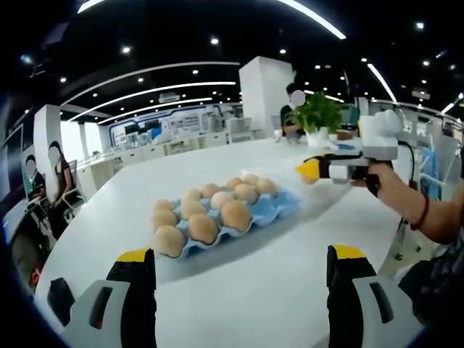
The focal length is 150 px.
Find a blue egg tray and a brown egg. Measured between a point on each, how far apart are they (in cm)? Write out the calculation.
Blue egg tray: at (270, 208), depth ~ 24.7 cm
Brown egg: at (189, 206), depth ~ 22.6 cm
Gap across the image ~ 12.7 cm
Depth gap = 24.7 - 22.6 = 2.1 cm
Distance = sqrt(gap across the image**2 + depth gap**2) = sqrt(12.7**2 + 2.1**2) = 12.9 cm
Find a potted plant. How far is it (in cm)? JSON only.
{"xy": [317, 116], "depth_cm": 71.3}
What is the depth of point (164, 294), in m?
0.126
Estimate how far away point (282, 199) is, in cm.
26.8
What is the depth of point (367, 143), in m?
0.163
